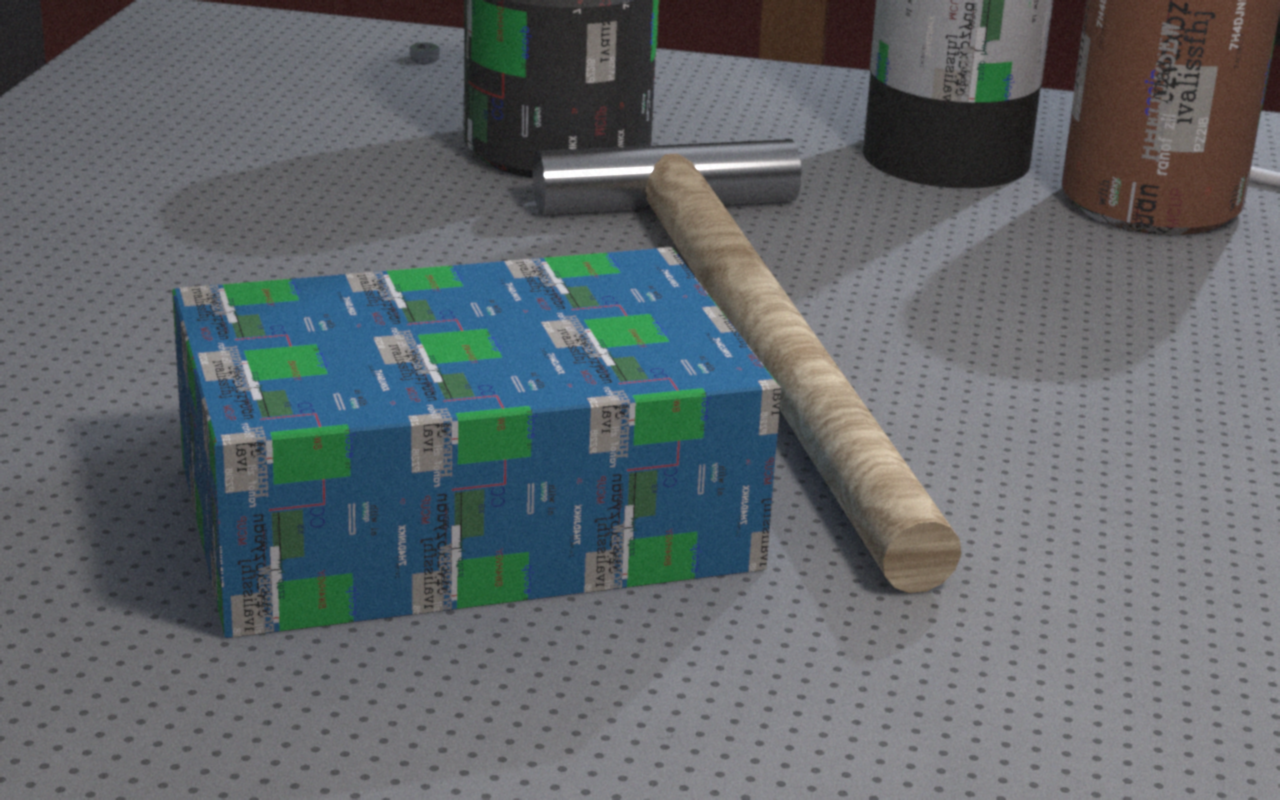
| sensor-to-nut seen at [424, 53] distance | 42.6 inches |
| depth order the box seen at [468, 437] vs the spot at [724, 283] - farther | the spot at [724, 283] |
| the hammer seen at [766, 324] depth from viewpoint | 30.5 inches |
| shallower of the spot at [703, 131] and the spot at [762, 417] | the spot at [762, 417] |
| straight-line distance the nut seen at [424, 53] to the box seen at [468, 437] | 19.6 inches |
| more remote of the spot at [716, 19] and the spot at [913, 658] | the spot at [716, 19] |
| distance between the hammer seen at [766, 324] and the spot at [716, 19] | 110.8 inches |
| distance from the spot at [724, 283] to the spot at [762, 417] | 6.8 inches |
